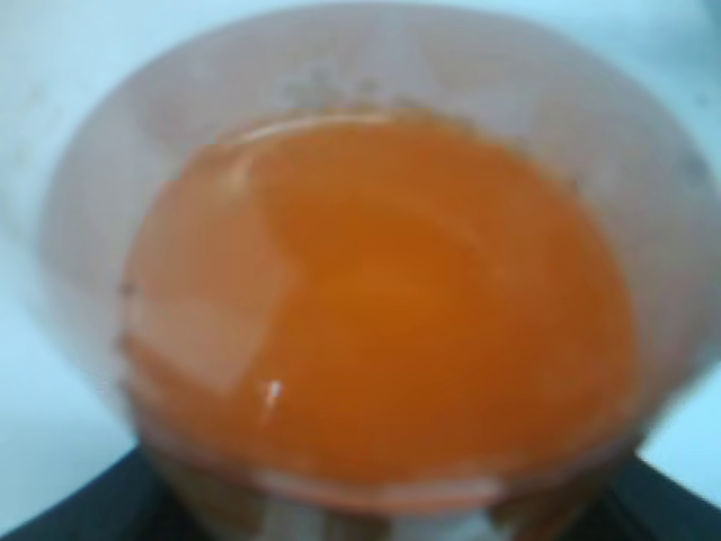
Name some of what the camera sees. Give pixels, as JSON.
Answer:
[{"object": "blurred orange bottle", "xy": [372, 304]}]

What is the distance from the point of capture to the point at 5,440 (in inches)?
7.89

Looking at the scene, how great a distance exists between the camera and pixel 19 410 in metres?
0.207

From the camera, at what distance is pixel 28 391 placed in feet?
0.695

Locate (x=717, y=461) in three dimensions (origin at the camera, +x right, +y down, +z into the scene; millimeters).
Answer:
(120, 70, 187)

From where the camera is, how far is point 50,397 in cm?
21.0

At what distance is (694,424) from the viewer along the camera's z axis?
0.644ft

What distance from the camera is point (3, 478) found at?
0.629 feet

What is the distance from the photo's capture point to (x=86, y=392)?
0.212 m

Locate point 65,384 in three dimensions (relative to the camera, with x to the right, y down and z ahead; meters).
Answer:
(-0.113, 0.051, 0.214)

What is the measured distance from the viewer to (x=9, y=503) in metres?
0.187
